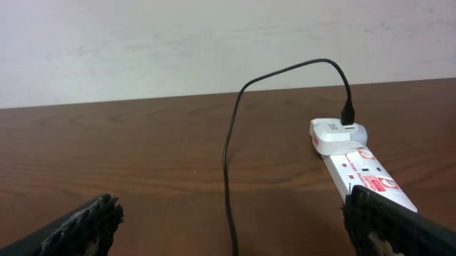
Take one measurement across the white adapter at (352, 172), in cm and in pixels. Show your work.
True size: about 6.5 cm
Opposite edges: (335, 184), (376, 158)
Apparent size = sqrt((376 - 335)^2 + (184 - 158)^2) = 49 px
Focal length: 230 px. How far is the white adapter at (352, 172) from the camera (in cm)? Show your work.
Distance = focal length * true size / apparent size = 230 * 6.5 / 49 = 30.5 cm
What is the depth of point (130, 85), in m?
0.624
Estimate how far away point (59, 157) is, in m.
0.437
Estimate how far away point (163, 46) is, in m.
0.568
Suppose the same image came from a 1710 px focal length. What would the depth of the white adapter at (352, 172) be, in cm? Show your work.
Distance = focal length * true size / apparent size = 1710 * 6.5 / 49 = 226.8 cm
